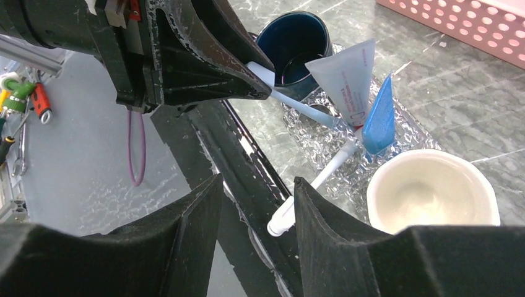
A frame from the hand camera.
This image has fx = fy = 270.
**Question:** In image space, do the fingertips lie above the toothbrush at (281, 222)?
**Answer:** yes

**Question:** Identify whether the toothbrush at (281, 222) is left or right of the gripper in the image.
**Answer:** right

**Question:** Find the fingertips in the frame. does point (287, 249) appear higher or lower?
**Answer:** lower

